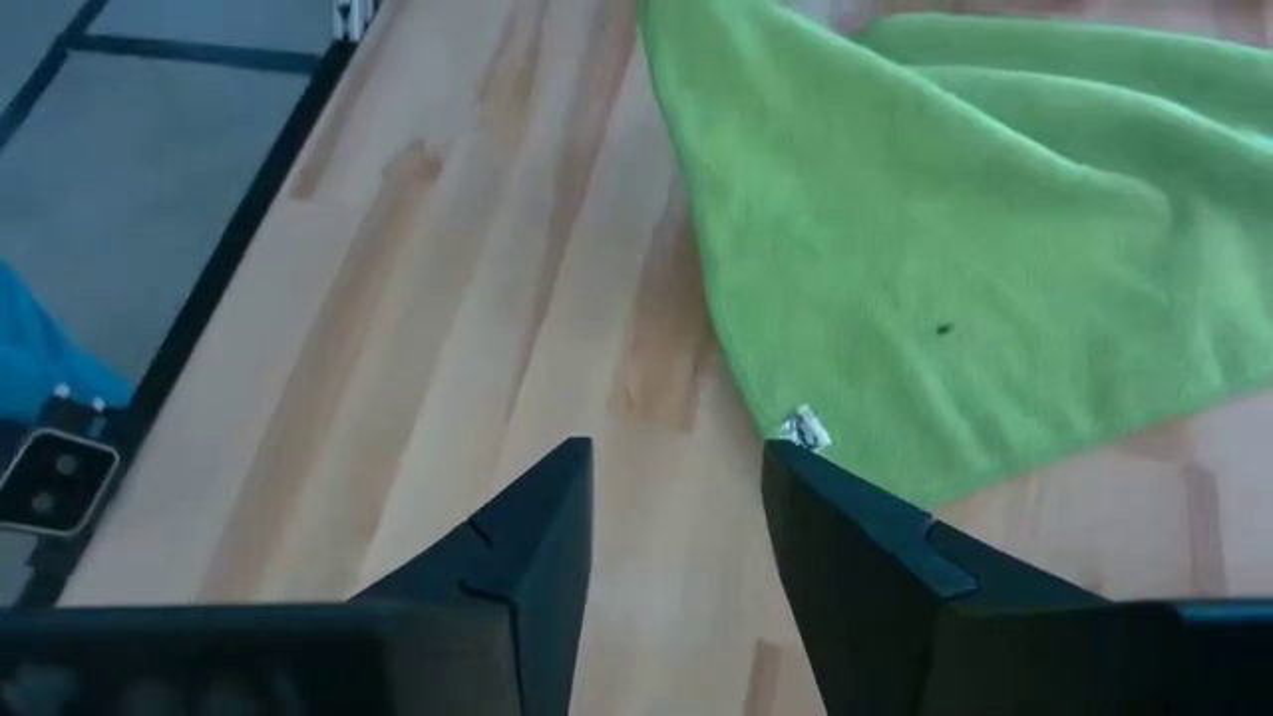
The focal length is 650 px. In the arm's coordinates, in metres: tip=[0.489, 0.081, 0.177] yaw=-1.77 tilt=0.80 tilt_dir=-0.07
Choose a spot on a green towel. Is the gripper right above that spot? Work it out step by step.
Green towel: at (979, 181)
Spot straight below the gripper: (713, 580)
Error right in the picture ≈ 0.144 m
Error up in the picture ≈ 0.191 m
Picture right, in the arm's axes = (cos(yaw), sin(yaw)) = (cos(-1.77), sin(-1.77)) = (-0.198, -0.980)
Picture up, in the arm's axes = (-sin(yaw), cos(yaw)) = (0.980, -0.198)
Move = error right * picture right + error up * picture up = 0.144 * (-0.198, -0.980) + 0.191 * (0.980, -0.198) = (0.159, -0.179) m
New position = tip + move = (0.489, 0.081) + (0.159, -0.179) = (0.648, -0.098) m
Distance to move = sqrt(0.159^2 + (-0.179)^2) = 0.239 m
Lined up (within 0.02 m)? 0.239 >= 0.02, so no
